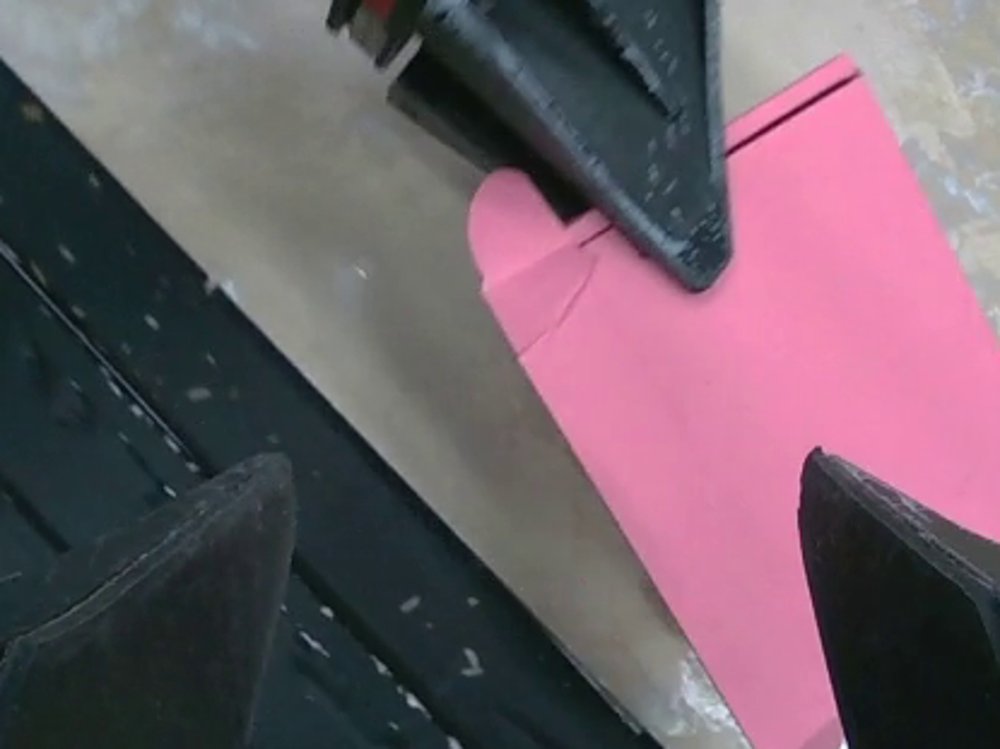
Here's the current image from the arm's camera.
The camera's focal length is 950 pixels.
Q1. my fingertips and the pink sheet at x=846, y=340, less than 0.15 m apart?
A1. yep

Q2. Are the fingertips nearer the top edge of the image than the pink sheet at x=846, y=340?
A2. nope

